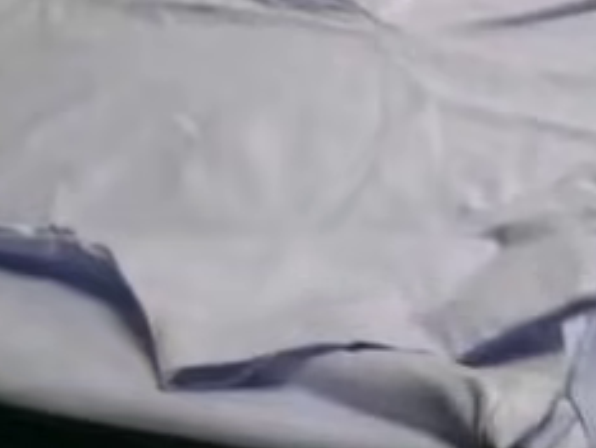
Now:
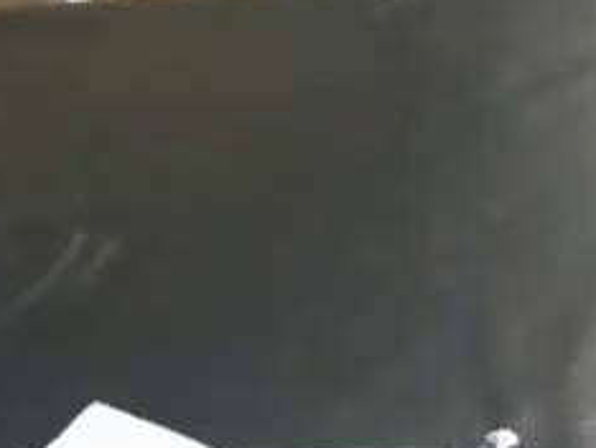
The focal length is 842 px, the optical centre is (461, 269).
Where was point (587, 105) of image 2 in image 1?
out of view
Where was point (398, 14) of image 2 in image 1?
out of view
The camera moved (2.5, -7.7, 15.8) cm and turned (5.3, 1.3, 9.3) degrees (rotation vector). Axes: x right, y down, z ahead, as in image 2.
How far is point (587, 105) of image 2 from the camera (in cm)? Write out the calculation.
In image 1: out of view, so can't triangulate
Depth by eye ≈ 35.2 cm
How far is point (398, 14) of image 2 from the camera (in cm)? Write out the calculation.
In image 1: out of view, so can't triangulate
Depth by eye ≈ 44.1 cm
